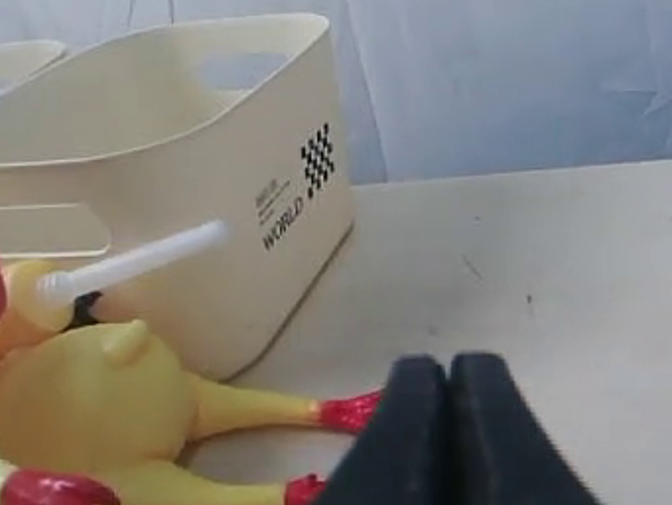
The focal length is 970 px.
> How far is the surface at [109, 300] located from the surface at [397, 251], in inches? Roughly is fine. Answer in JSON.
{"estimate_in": 8}
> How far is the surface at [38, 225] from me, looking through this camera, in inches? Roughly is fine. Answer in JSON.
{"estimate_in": 19}
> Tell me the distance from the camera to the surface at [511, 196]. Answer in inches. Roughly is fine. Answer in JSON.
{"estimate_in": 26}
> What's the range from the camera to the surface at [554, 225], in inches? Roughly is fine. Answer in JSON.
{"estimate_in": 24}
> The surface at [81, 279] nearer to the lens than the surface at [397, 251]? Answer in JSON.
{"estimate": true}
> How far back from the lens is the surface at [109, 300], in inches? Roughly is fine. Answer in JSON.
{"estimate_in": 20}
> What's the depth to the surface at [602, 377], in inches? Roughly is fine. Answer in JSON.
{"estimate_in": 18}
